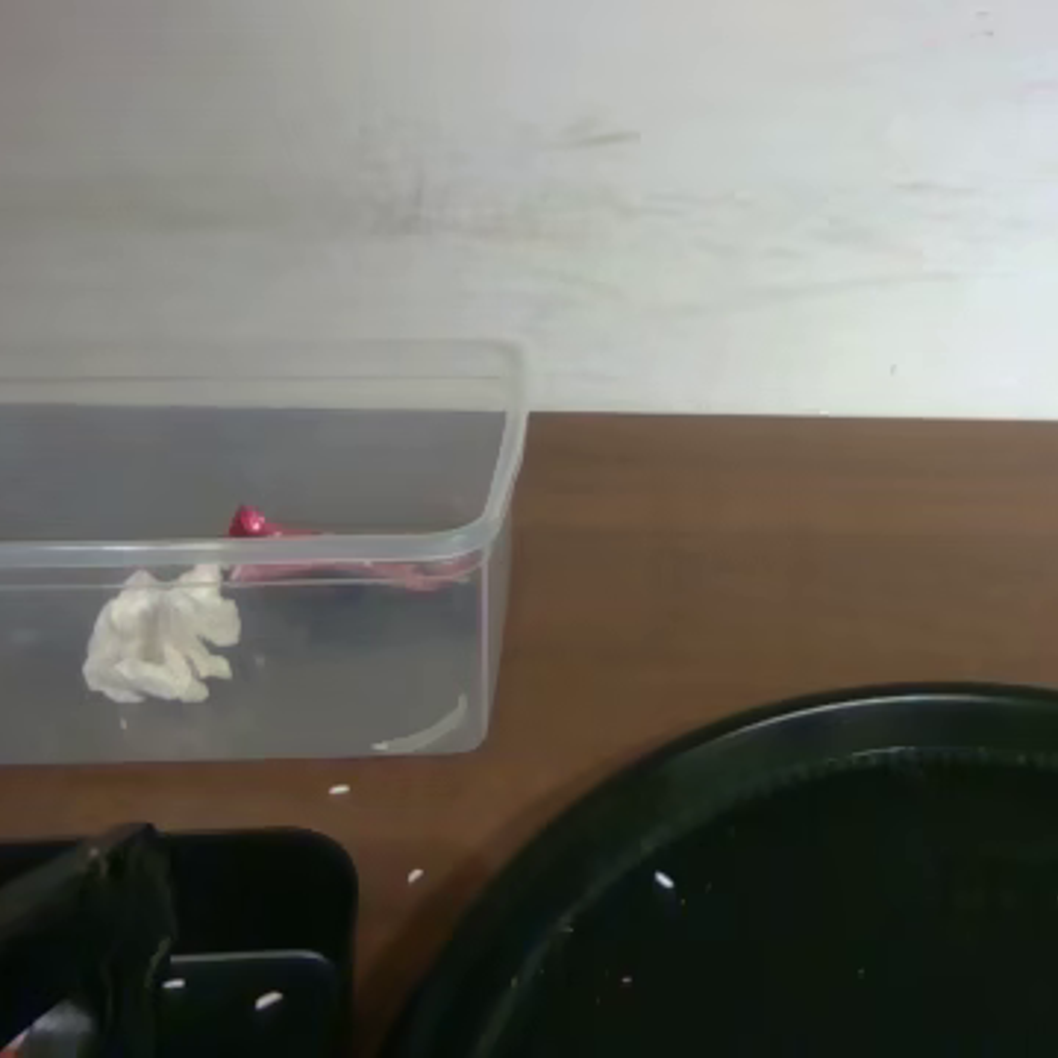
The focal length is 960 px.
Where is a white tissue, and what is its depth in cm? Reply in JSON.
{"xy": [160, 627], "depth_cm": 29.8}
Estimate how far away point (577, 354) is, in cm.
61.0
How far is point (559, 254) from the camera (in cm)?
57.9
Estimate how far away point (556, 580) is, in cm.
44.9
